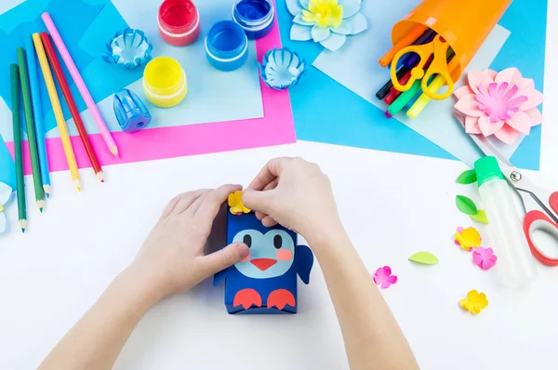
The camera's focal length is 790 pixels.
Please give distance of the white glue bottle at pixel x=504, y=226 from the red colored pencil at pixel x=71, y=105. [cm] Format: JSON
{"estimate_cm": 46.8}
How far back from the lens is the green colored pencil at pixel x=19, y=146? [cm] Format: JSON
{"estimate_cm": 81.1}
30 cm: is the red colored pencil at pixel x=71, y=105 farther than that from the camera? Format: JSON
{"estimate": true}
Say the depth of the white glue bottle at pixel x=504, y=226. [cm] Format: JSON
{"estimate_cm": 80.7}
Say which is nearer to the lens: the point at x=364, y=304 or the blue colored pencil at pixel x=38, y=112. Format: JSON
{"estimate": "point at x=364, y=304"}
